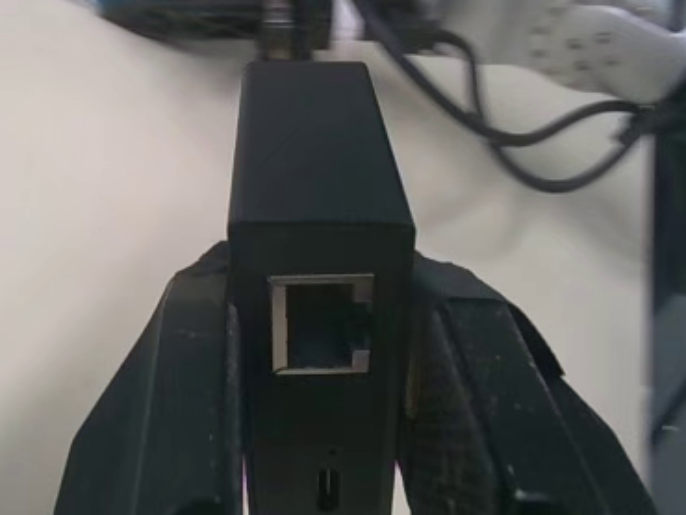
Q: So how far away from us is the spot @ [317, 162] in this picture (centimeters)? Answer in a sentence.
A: The camera is separated from the spot @ [317, 162] by 8.7cm.
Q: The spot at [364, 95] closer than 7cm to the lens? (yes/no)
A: No.
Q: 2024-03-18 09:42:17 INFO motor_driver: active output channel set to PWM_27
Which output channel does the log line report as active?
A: The log line reports PWM_27 as the active output channel.
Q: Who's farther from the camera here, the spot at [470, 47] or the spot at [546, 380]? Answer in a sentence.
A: Of the spot at [470, 47] and the spot at [546, 380], the more remote from the camera is the spot at [470, 47].
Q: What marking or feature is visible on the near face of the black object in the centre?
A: A silver-rimmed, roughly square opening
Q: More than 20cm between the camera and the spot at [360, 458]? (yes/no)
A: No.
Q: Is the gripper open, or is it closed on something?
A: The gripper appears to be closed around a black object.
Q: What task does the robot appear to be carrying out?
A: The robot appears to be holding or handling a small black device with a rectangular port.
